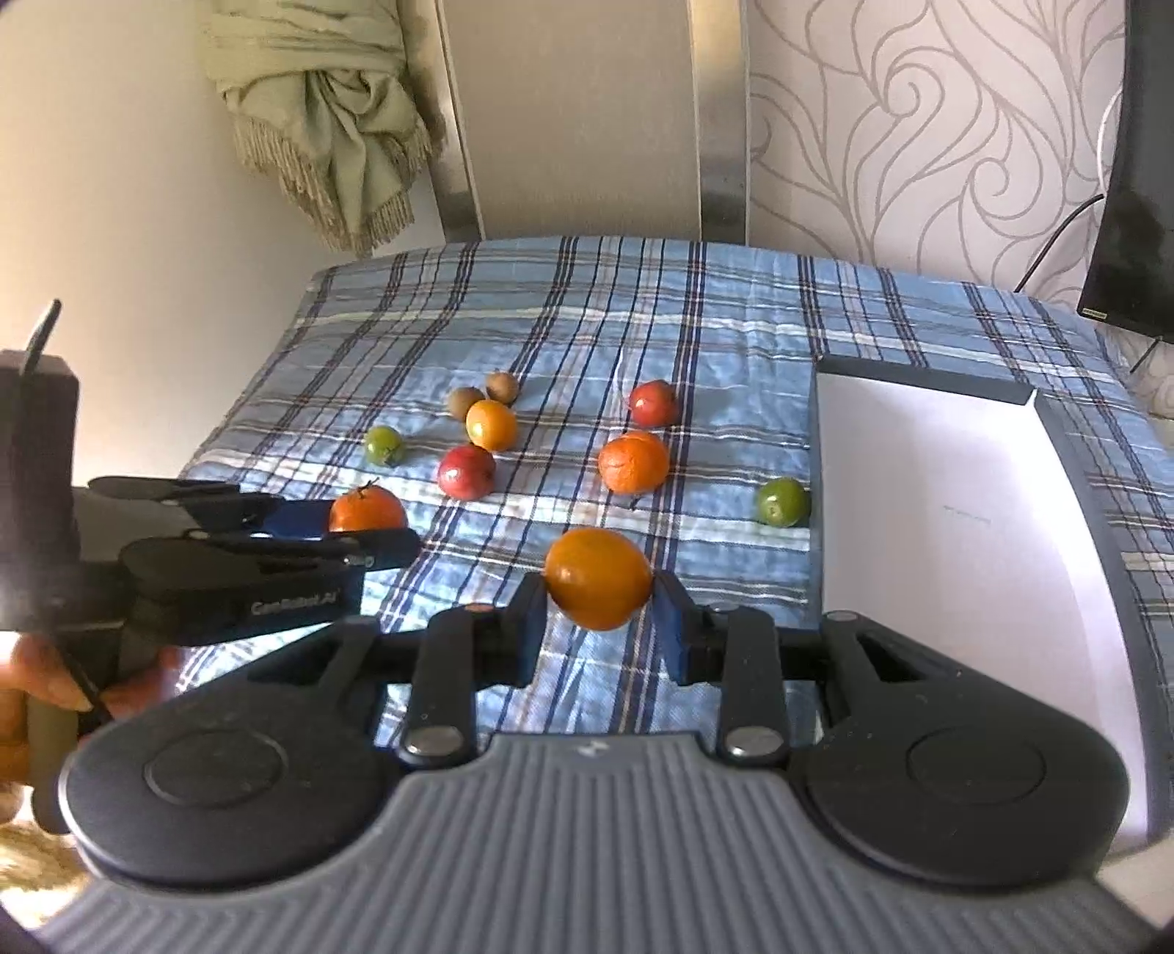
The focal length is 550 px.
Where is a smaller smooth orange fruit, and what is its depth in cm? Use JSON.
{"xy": [491, 425], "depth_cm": 33.7}
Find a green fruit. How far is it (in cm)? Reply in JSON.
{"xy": [784, 505], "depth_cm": 27.2}
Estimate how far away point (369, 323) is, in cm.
51.4
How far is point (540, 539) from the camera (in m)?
0.295
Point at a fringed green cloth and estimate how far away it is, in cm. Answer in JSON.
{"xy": [312, 78], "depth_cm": 44.1}
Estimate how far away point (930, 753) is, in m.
0.047
